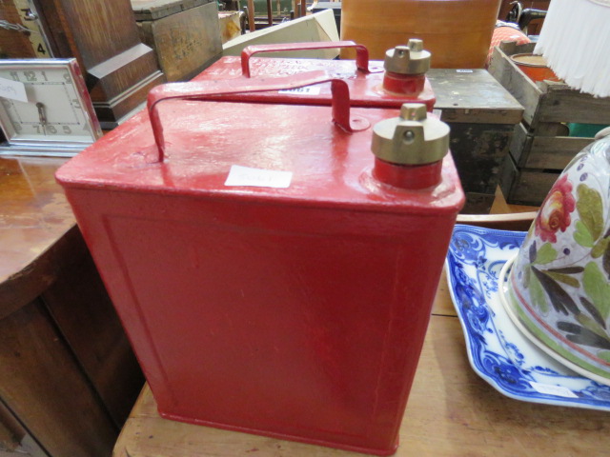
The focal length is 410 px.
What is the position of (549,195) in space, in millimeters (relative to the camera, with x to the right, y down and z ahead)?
(374, -50, 628)

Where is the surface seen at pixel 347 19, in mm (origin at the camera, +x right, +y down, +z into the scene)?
(155, -765, 1501)

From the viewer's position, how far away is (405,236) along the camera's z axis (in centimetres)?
35

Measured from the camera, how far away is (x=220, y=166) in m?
0.40

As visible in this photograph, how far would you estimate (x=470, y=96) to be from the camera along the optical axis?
45.7 inches

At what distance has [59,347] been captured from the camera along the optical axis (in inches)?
23.9

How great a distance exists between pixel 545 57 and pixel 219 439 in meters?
0.79

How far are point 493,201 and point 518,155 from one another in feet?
0.63

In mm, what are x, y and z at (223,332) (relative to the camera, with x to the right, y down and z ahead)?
(-97, 124, 487)

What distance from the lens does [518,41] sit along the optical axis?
1714 millimetres

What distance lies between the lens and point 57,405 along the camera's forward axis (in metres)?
0.62

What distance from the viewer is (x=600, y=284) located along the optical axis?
1.69ft

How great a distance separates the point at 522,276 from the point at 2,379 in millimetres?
756

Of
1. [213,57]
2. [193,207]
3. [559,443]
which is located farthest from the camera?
[213,57]

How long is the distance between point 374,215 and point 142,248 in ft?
0.79

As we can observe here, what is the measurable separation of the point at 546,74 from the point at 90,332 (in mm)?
1557

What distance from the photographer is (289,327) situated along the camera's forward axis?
18.2 inches

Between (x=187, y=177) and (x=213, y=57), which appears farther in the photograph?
(x=213, y=57)

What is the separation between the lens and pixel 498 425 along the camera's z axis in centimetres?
59

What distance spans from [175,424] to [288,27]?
5.62 ft

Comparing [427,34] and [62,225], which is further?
[427,34]

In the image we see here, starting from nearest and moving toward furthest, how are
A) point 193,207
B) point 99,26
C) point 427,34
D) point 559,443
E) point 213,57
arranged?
point 193,207 < point 559,443 < point 99,26 < point 213,57 < point 427,34

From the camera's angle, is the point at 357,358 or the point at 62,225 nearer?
the point at 357,358
